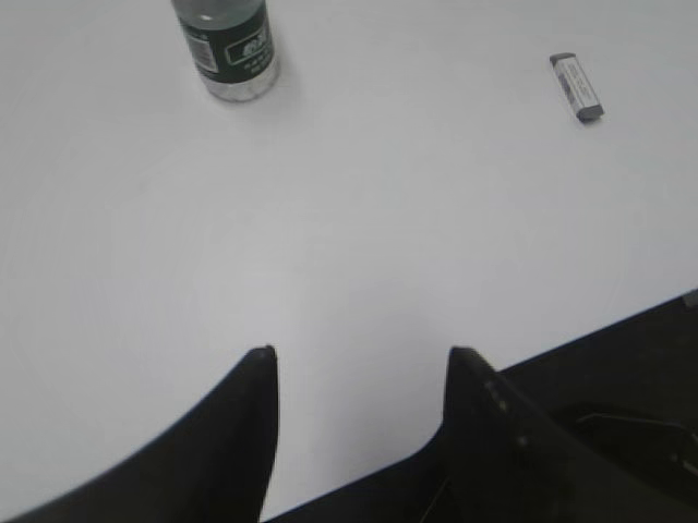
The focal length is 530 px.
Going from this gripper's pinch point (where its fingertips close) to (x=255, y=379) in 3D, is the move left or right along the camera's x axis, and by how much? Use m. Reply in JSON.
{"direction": "left", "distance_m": 0.020}

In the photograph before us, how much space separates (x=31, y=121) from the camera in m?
0.402

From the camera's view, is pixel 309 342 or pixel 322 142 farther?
pixel 322 142

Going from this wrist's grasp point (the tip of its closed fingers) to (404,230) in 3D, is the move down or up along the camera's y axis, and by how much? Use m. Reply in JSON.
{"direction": "up", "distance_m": 0.043}

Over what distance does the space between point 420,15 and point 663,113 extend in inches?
7.80

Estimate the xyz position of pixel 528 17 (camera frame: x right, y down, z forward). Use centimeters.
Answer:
(14.3, -17.9, 43.2)

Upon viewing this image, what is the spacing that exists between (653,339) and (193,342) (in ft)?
0.989

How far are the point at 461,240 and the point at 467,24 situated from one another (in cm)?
18.6

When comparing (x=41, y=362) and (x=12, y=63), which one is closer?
(x=41, y=362)

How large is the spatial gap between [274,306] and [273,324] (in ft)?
0.038

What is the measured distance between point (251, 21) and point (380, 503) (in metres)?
0.305

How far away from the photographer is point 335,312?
1.137ft

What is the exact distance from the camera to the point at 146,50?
1.393 feet

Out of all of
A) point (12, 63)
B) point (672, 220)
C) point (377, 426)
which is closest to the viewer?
point (377, 426)

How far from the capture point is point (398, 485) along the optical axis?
0.314 meters

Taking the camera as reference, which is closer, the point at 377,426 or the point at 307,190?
the point at 377,426

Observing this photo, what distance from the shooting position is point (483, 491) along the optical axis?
0.301ft

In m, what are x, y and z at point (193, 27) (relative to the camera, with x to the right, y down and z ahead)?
(-0.097, -0.134, 0.339)

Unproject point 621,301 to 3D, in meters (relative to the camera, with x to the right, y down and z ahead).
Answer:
(0.175, 0.038, 0.348)

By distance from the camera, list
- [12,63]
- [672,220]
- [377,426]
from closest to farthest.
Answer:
[377,426], [672,220], [12,63]

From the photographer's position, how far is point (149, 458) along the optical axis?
0.248 feet

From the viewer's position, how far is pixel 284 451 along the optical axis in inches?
12.52

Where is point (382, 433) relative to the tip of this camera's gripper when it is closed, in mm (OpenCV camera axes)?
(17, 79, 201)

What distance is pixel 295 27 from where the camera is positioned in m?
0.432

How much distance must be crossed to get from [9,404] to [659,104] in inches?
19.15

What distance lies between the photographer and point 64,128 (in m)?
0.399

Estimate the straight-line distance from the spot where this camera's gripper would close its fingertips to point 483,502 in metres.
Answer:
0.036
